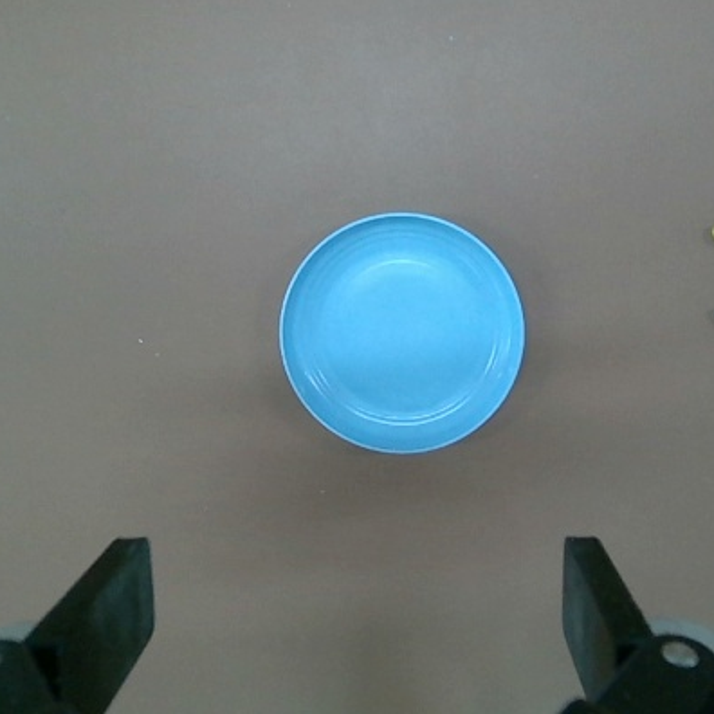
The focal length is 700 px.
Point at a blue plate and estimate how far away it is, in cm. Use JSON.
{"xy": [401, 330], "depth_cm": 58.3}
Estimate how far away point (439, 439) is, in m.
0.57
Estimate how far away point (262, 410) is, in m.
0.60
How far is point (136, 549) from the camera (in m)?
0.14
